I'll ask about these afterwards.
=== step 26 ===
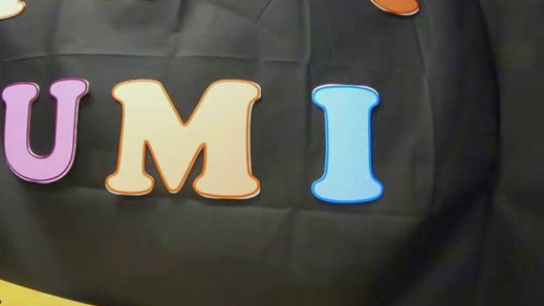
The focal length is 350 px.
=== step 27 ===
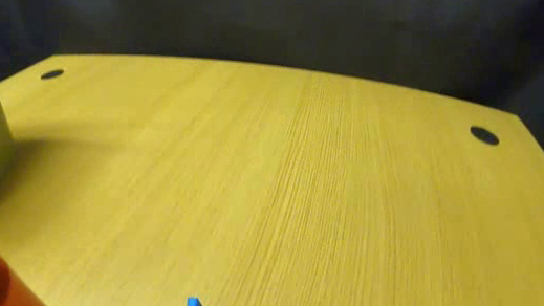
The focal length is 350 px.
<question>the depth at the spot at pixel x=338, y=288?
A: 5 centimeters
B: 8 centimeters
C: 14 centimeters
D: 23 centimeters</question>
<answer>D</answer>
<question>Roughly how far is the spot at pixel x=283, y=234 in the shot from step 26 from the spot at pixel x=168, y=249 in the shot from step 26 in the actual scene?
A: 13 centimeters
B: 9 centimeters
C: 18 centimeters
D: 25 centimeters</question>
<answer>D</answer>
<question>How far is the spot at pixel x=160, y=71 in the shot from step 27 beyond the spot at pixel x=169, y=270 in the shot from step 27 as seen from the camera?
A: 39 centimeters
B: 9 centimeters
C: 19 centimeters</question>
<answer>A</answer>
